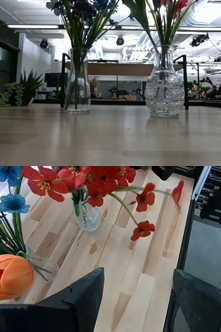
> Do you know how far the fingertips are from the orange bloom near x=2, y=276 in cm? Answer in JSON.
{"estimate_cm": 8.8}
